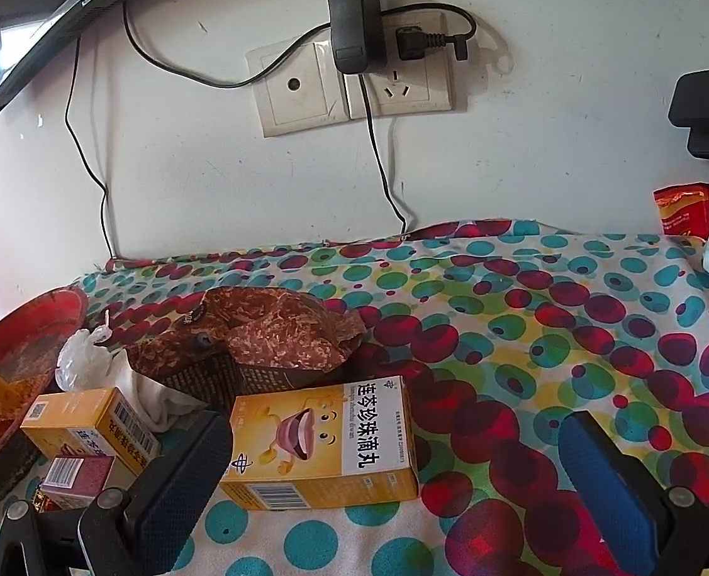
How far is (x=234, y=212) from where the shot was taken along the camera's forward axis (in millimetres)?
395

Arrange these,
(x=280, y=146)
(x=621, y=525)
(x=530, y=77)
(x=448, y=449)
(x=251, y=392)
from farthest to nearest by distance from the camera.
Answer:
1. (x=280, y=146)
2. (x=530, y=77)
3. (x=251, y=392)
4. (x=448, y=449)
5. (x=621, y=525)

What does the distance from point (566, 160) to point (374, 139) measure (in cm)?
16.8

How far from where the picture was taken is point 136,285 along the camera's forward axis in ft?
1.359

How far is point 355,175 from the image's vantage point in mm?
342

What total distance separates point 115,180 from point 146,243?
0.094m

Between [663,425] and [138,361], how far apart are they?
0.858 ft

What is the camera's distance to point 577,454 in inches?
3.34

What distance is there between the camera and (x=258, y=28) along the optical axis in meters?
0.280

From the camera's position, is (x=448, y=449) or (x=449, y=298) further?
(x=449, y=298)

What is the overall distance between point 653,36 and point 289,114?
327 millimetres

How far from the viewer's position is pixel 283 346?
0.559ft

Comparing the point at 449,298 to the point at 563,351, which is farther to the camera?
the point at 449,298

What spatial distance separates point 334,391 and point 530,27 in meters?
0.298

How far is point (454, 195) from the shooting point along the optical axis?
1.087 ft

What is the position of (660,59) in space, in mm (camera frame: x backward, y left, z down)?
(-204, -247, -198)

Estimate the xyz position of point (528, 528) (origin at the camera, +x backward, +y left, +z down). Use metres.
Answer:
(-0.121, -0.067, 0.096)

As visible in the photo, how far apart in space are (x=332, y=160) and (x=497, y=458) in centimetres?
28.0

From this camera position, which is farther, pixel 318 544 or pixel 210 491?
pixel 318 544

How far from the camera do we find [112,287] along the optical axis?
0.427 meters

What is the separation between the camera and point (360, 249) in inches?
14.13

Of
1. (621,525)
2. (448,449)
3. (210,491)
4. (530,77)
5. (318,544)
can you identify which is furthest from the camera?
(530,77)

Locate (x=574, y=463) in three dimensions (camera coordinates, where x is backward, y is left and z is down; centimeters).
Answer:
(-8.5, -5.9, 4.8)
